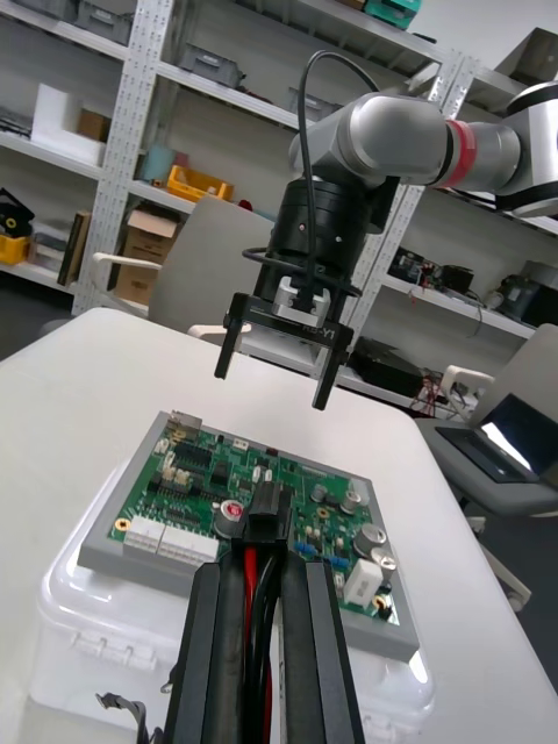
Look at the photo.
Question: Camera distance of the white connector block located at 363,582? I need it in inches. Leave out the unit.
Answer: 10.3

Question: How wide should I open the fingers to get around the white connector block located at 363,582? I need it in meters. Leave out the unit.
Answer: 0.017

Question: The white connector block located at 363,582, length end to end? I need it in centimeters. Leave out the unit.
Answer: 2.6

